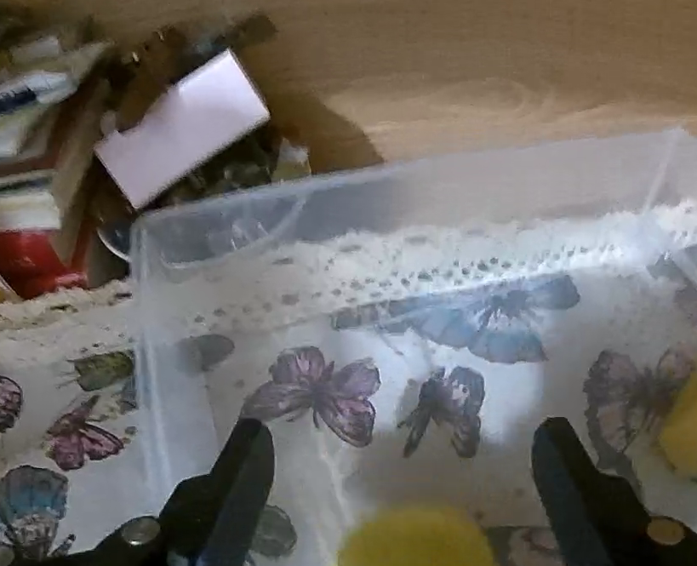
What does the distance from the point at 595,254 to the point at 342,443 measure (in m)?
0.173

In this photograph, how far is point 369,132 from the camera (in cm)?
30.6

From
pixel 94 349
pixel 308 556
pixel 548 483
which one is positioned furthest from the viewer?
pixel 94 349

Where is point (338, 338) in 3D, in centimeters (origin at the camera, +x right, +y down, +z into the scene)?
(-0.5, 2.4, 22.8)

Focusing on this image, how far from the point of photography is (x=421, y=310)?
0.238 metres

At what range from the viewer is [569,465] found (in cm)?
9.1

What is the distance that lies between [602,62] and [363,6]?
164mm

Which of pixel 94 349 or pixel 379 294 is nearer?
pixel 94 349

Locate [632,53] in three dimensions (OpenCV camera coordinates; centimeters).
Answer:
(18.6, -15.7, 29.0)

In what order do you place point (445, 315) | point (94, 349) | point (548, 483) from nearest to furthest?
point (548, 483)
point (94, 349)
point (445, 315)

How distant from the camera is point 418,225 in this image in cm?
23.3

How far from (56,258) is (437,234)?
17.1 cm

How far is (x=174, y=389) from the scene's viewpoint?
0.147 meters

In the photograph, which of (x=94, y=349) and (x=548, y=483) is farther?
(x=94, y=349)

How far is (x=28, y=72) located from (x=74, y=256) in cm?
8.2

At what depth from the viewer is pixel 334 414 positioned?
0.203 metres

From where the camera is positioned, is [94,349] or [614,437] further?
[94,349]

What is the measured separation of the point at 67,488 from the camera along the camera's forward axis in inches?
6.63

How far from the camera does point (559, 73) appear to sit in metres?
0.297

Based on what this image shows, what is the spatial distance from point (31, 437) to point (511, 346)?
0.215m

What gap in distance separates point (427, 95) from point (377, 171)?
5.27 inches

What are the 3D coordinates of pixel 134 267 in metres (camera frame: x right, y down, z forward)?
(-0.068, -0.005, 0.157)

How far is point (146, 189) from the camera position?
0.212 meters
